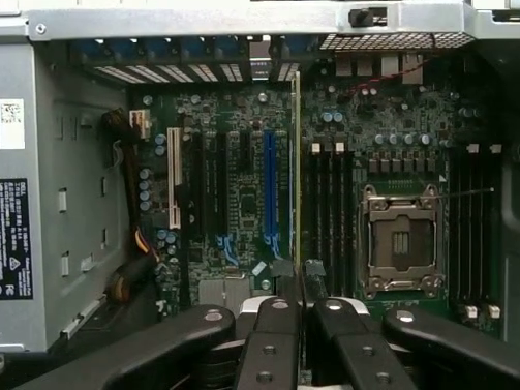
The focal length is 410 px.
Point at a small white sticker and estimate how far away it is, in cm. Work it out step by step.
Location: (9, 108)
Edge pixels: (10, 99), (11, 149)
Span in the image = √((11 − 10)² + (149 − 99)²) = 50 px
Physical span ≈ 2.6 cm
Depth = focal length × physical span ÷ span in the image = 410 × 2.6 ÷ 50 = 21.3 cm
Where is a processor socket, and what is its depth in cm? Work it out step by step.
Location: (400, 235)
Edge pixels: (401, 196), (401, 290)
Span in the image = 290 − 196 = 94 px
Physical span ≈ 8.4 cm
Depth = focal length × physical span ÷ span in the image = 410 × 8.4 ÷ 94 = 36.6 cm
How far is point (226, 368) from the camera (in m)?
0.095
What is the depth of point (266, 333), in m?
0.092
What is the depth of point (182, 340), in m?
0.089
